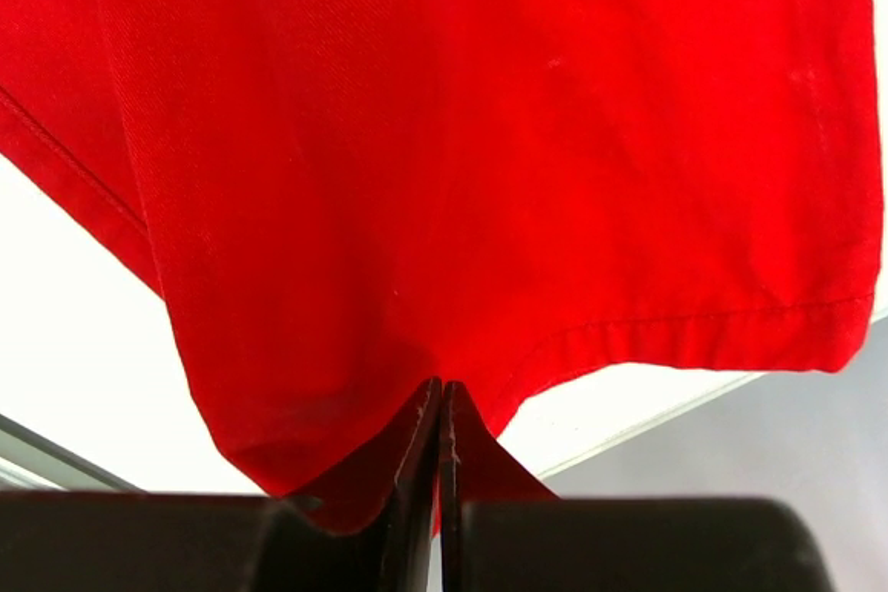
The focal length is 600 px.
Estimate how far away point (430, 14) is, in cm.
12.4
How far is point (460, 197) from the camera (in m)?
0.158
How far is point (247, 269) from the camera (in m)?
0.138
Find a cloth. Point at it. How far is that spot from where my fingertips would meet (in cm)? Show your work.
Where the fingertips would meet: at (441, 393), depth ≈ 14.9 cm
Cloth: at (482, 149), depth ≈ 15.0 cm
Ahead = object depth − fingertip depth = 15.0 − 14.9 = 0.1 cm
Right of the fingertips ≈ 1.0 cm
Down from the fingertips ≈ -6.1 cm
Distance = √(ahead² + right² + down²) = √(0.1² + 1.0² + (-6.1)²) = 6.2 cm
